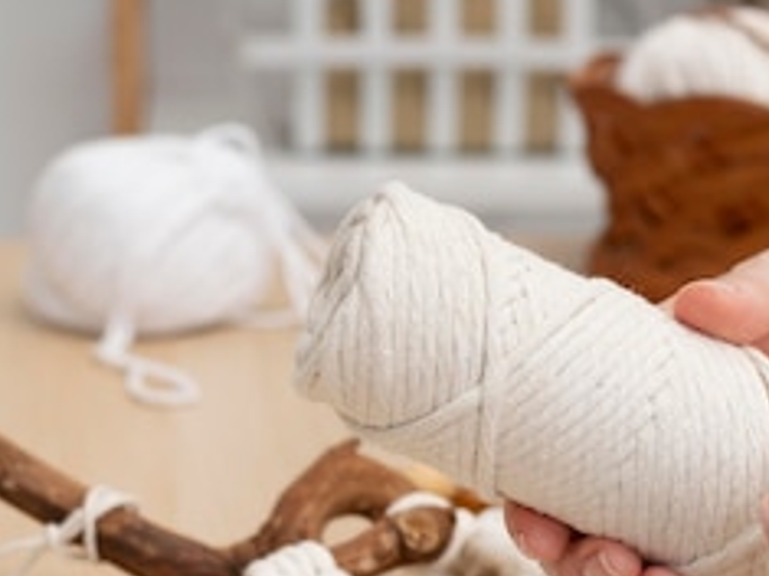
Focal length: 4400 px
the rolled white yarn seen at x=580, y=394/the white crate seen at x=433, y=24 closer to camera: The rolled white yarn
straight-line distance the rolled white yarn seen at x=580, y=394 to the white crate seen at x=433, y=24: 142.6 centimeters
